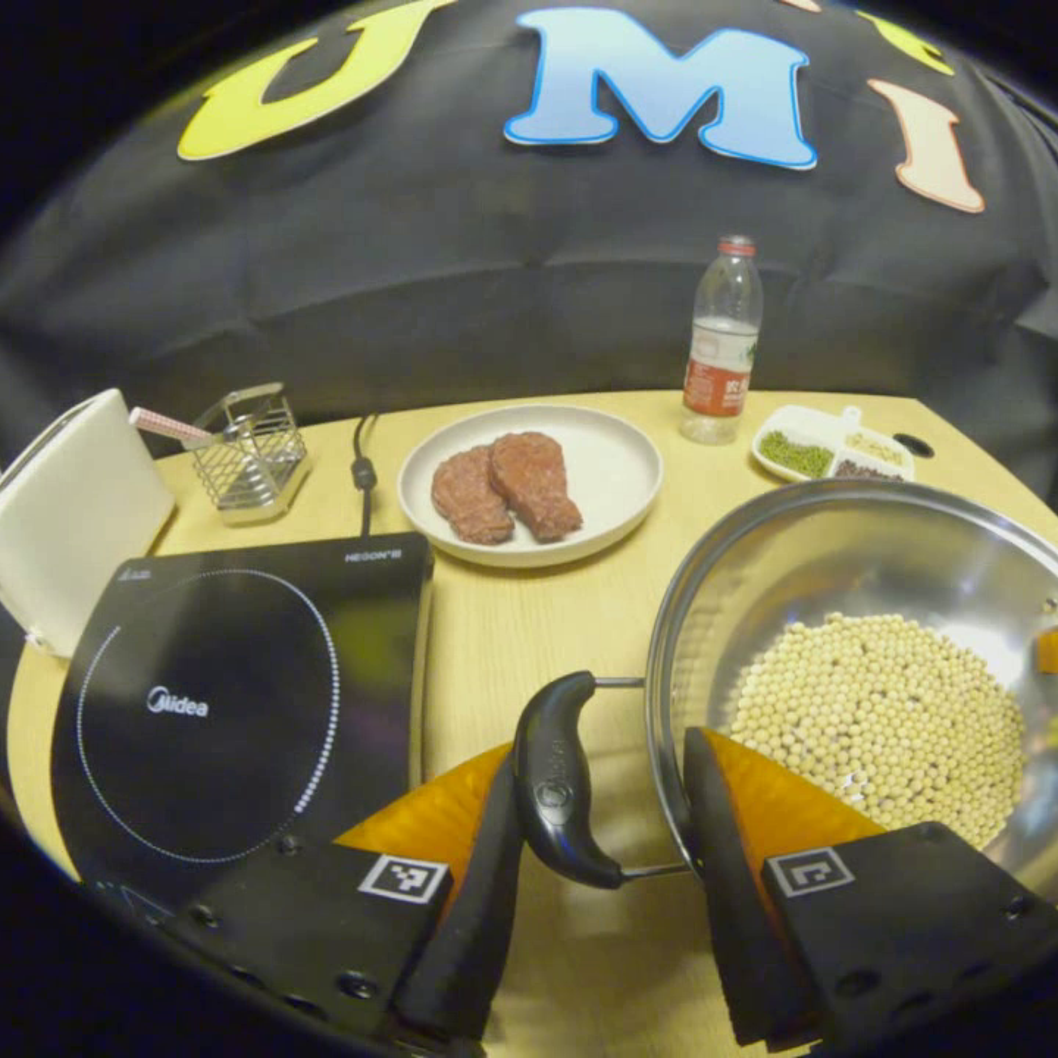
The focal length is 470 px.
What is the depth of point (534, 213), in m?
0.385
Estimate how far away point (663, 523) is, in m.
0.363
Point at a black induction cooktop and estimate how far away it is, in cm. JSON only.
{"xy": [232, 706], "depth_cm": 16.8}
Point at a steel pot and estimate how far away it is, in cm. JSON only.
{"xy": [894, 559], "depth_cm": 24.2}
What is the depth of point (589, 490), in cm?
38.7
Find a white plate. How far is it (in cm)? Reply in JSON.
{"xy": [613, 454], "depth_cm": 42.3}
